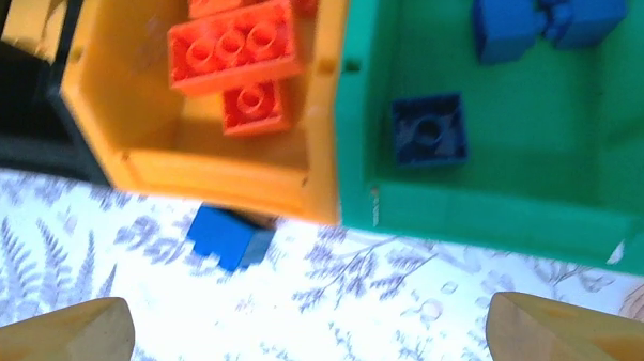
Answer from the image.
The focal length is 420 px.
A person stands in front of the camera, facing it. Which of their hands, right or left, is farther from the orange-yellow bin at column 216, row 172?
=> left
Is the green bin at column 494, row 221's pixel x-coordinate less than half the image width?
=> no
